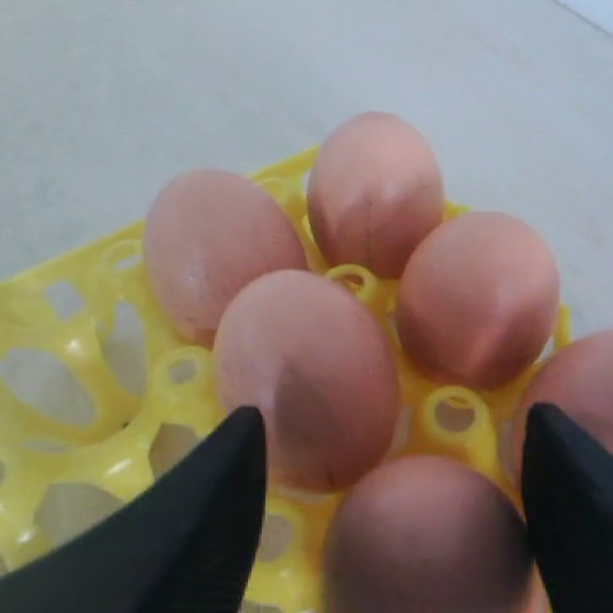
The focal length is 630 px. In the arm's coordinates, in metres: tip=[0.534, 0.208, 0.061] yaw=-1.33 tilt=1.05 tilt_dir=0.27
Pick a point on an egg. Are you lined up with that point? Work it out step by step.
Egg: at (427, 537)
Going straight down, the gripper lands at: (396, 451)
Offset right in the picture ≈ 0.006 m
Offset up in the picture ≈ -0.018 m
Picture right, in the arm's axes = (cos(yaw), sin(yaw)) = (cos(-1.33), sin(-1.33)) = (0.238, -0.971)
Picture up, in the arm's axes = (-sin(yaw), cos(yaw)) = (0.971, 0.238)
Move = offset right × picture right + offset up × picture up = 0.006 × (0.238, -0.971) + (-0.018) × (0.971, 0.238) = (-0.016, -0.010) m
Goal = tip + move = (0.534, 0.208) + (-0.016, -0.010) = (0.518, 0.198) m
Length of the move = √((-0.016)² + (-0.010)²) = 0.019 m
Lined up (within 0.02 m)? 0.019 < 0.02, so yes
